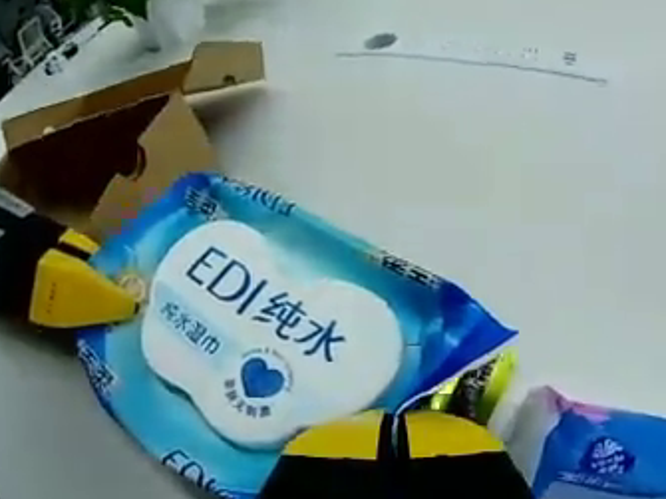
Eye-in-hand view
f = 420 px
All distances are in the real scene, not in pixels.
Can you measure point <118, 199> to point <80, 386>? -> 14.5 centimetres
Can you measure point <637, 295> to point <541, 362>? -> 7.1 centimetres
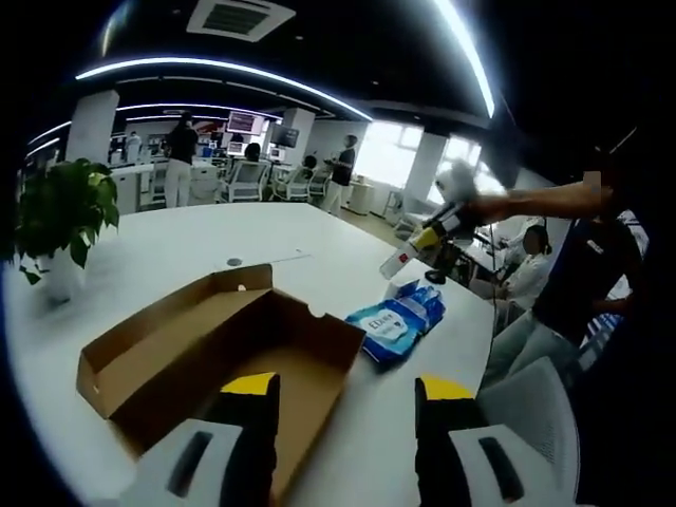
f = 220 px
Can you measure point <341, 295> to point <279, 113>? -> 653.7 centimetres
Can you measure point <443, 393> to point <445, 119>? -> 504.7 centimetres
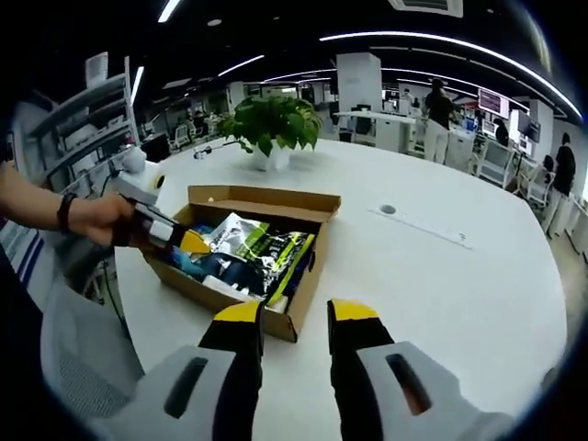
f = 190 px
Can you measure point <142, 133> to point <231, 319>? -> 651.0 centimetres
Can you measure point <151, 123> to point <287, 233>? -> 645.6 centimetres
